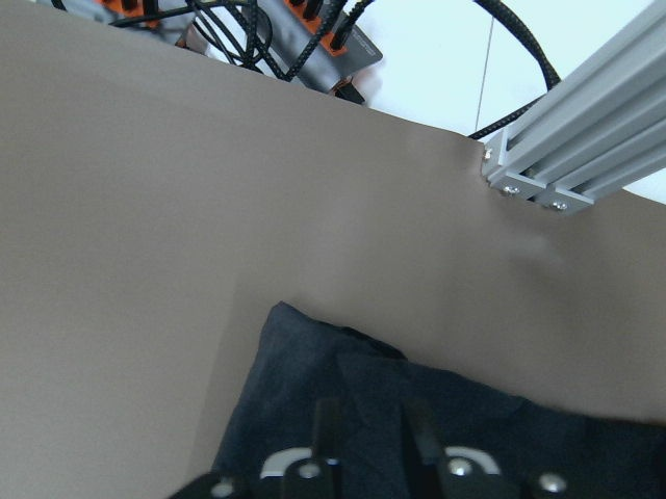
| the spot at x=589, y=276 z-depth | 300 millimeters |
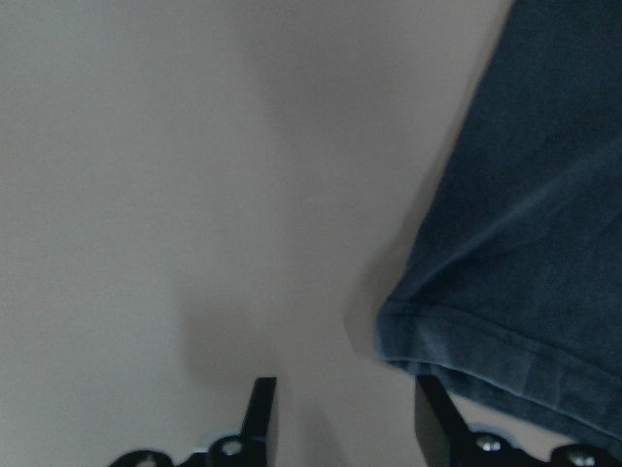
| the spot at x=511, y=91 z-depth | 197 millimeters |
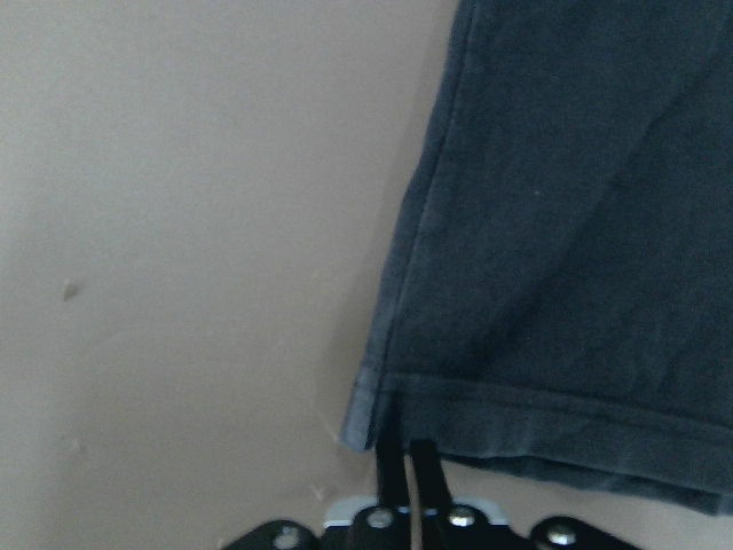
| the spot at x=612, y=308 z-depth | 167 millimeters |
